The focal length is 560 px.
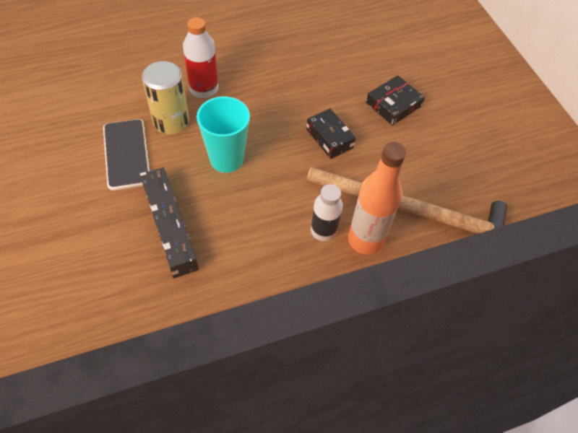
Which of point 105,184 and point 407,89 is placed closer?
point 105,184

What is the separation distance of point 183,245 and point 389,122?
46.2 centimetres

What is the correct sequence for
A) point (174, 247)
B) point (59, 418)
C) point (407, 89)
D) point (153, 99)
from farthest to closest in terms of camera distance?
1. point (407, 89)
2. point (153, 99)
3. point (174, 247)
4. point (59, 418)

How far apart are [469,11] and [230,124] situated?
2.131ft

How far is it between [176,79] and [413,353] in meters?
0.715

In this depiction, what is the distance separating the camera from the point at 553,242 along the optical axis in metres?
0.264

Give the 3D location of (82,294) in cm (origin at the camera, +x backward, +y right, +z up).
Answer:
(-84.8, -31.3, -11.9)

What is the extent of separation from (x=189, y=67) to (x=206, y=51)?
51mm

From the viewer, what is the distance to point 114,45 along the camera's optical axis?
1138mm

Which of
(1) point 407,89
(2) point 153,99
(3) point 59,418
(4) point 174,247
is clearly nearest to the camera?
(3) point 59,418

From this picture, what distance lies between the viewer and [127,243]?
0.898 metres

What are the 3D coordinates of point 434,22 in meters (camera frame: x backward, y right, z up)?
(-1.220, 0.318, 0.424)

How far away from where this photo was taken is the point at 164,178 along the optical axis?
0.921 meters

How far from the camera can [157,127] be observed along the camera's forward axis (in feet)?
3.307

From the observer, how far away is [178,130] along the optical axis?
1.015 metres

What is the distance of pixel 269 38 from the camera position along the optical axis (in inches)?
46.05

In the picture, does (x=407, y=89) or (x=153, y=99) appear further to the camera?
(x=407, y=89)

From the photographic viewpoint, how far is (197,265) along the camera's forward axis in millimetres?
862

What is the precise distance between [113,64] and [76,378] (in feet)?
3.269

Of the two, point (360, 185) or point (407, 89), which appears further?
point (407, 89)

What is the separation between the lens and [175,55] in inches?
44.49

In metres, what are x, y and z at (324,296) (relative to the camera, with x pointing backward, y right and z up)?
(-0.245, 0.015, -0.035)

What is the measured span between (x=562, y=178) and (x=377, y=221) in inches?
16.36
